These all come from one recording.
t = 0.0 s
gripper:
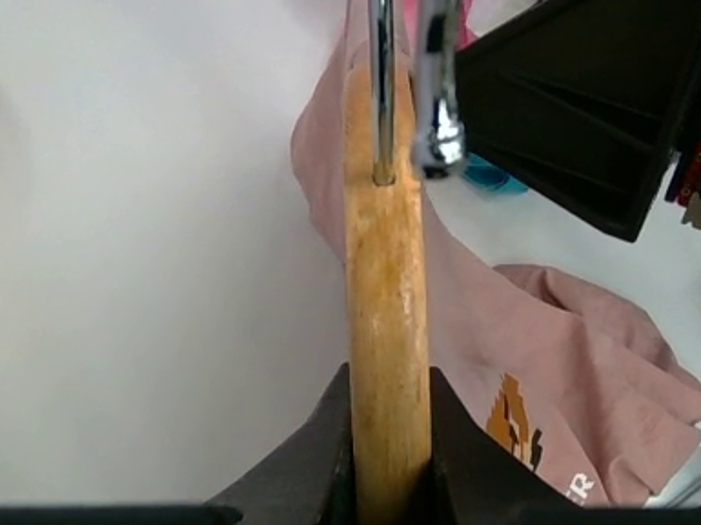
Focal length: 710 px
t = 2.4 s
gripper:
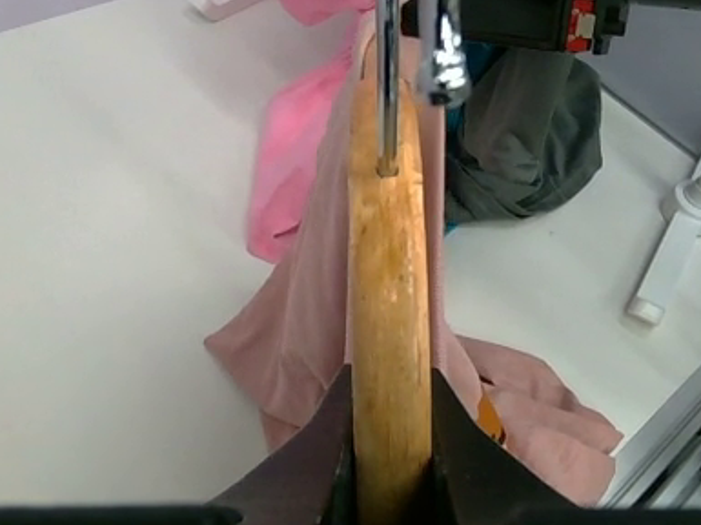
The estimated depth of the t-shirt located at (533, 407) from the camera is 20.4 inches.
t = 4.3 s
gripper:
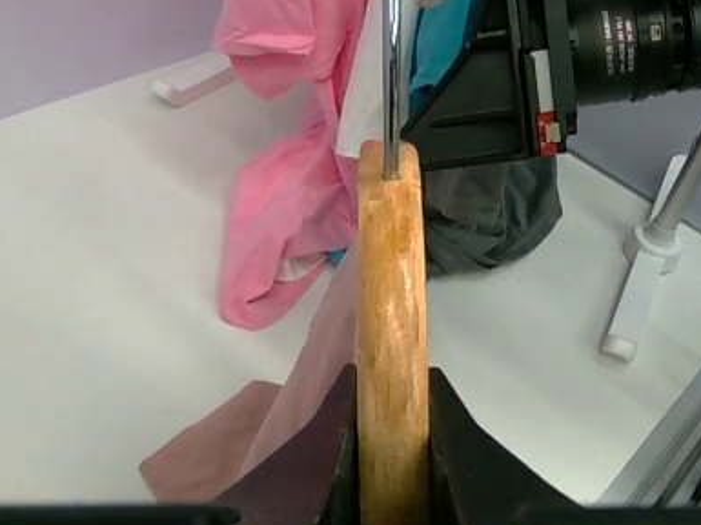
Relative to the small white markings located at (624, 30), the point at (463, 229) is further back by 14.2 inches.
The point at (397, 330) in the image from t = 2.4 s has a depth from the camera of 3.9 inches.
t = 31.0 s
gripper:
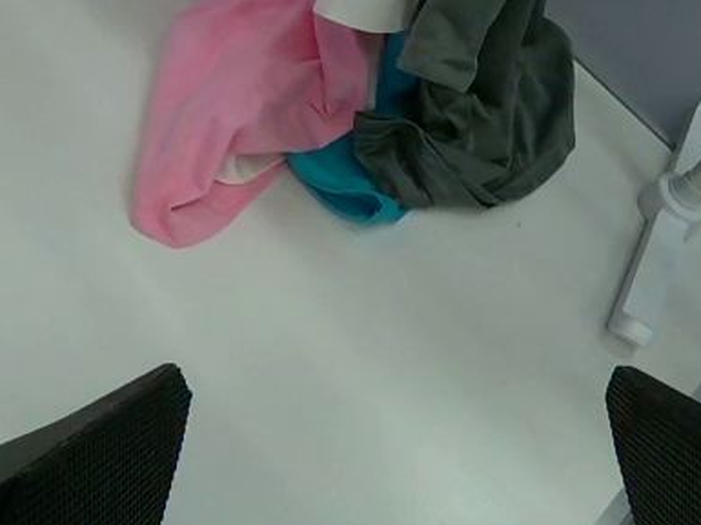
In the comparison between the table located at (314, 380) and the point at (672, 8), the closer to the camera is the table located at (314, 380).
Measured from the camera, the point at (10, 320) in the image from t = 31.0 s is 15.8 inches away.
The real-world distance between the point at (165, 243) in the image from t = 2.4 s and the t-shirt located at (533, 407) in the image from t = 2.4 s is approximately 13.2 inches.
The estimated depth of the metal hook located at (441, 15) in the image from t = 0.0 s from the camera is 3.1 inches.
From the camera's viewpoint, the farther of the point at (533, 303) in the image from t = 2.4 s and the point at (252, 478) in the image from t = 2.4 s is the point at (533, 303) in the image from t = 2.4 s.
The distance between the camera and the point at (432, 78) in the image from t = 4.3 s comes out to 19.1 inches.
